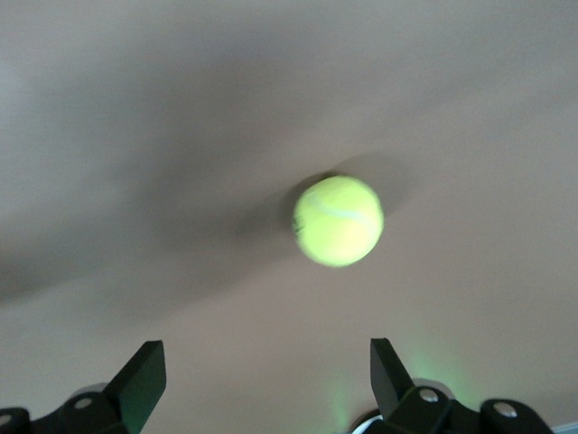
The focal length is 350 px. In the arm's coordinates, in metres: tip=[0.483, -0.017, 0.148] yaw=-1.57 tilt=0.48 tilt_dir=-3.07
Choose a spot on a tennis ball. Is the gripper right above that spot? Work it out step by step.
Tennis ball: at (338, 214)
Where the gripper would land: (268, 187)
Offset right in the picture ≈ 0.051 m
Offset up in the picture ≈ 0.002 m
Picture right, in the arm's axes = (cos(yaw), sin(yaw)) = (cos(-1.57), sin(-1.57)) = (0.001, -1.000)
Picture up, in the arm's axes = (-sin(yaw), cos(yaw)) = (1.000, 0.001)
Move = offset right × picture right + offset up × picture up = 0.051 × (0.001, -1.000) + 0.002 × (1.000, 0.001) = (0.002, -0.051) m
Target = tip + move = (0.483, -0.017) + (0.002, -0.051) = (0.485, -0.068) m
Length of the move = √(0.002² + (-0.051)²) = 0.051 m
Lined up (within 0.02 m)? 0.051 ≥ 0.02, so no
